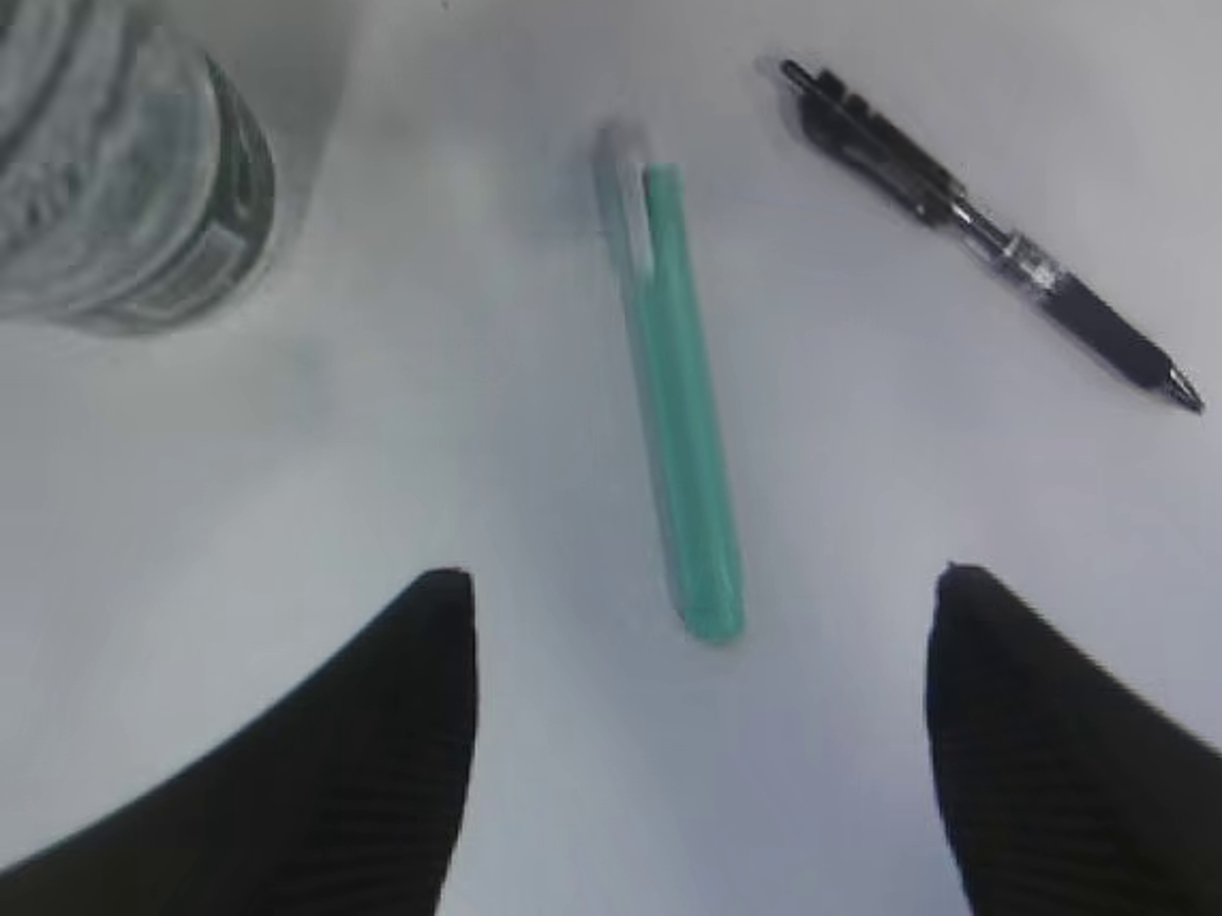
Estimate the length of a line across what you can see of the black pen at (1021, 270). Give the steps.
Physical span: about 14.7 cm
Endpoints: (779, 73), (1193, 411)
Span in pixels = sqrt((1193 - 779)^2 + (411 - 73)^2) = 534 px
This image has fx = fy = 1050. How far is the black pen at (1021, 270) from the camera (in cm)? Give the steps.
Distance = focal length * physical span / span in pixels = 1050 * 14.7 / 534 = 28.9 cm
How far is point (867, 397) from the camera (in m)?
0.276
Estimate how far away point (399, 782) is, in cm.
9.2
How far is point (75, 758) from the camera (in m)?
0.233
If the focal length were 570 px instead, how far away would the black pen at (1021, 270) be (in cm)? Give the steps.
Distance = focal length * physical span / span in pixels = 570 * 14.7 / 534 = 15.7 cm
